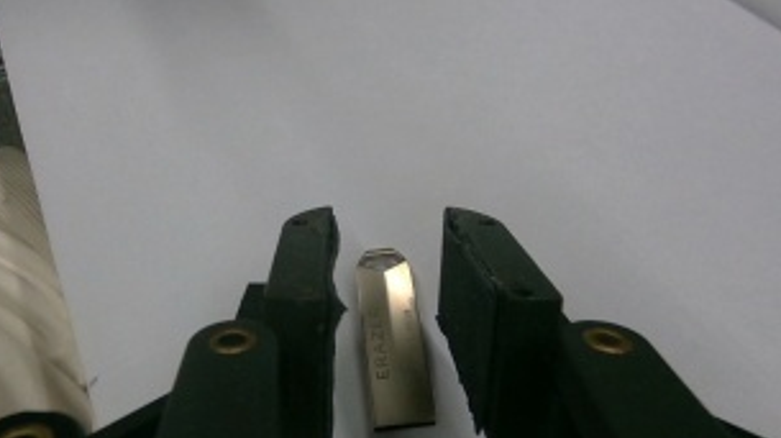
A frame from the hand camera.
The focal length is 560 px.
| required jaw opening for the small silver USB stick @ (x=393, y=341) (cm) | 1.3 |
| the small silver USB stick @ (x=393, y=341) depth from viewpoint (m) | 0.113 |
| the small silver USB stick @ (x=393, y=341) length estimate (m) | 0.037 |
